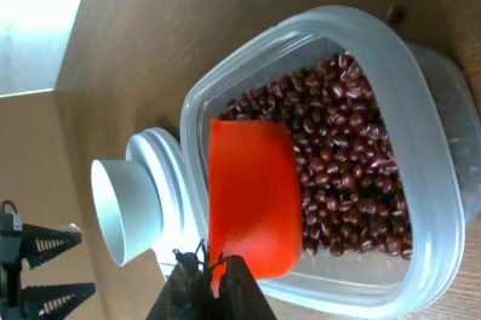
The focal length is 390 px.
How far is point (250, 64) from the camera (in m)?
0.183
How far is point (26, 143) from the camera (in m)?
1.147
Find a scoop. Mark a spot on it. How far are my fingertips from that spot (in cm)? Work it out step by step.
Where the fingertips would meet: at (218, 274), depth ≈ 9.5 cm
Scoop: at (253, 178), depth ≈ 13.0 cm
Ahead = object depth - fingertip depth = 13.0 - 9.5 = 3.5 cm
Right of the fingertips ≈ 1.1 cm
Down from the fingertips ≈ -1.9 cm
Distance = sqrt(ahead^2 + right^2 + down^2) = sqrt(3.5^2 + 1.1^2 + (-1.9)^2) = 4.1 cm
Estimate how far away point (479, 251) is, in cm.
17.6
